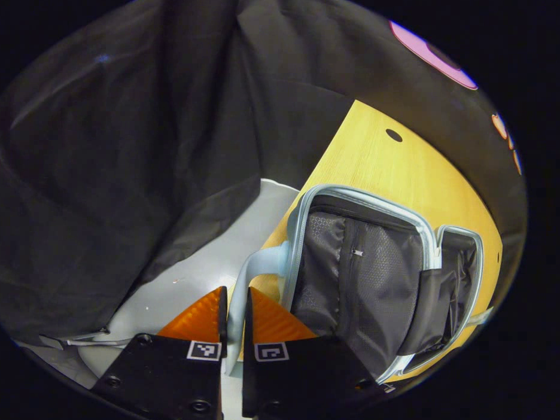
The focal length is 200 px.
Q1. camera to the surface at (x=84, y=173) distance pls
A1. About 0.216 metres

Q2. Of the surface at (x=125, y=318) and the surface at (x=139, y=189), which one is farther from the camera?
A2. The surface at (x=125, y=318)

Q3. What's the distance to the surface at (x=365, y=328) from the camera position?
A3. About 0.166 metres

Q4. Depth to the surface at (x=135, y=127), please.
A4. About 0.281 metres

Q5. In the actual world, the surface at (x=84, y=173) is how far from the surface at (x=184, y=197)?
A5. About 0.435 metres

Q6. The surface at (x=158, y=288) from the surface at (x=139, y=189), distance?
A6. About 0.663 metres

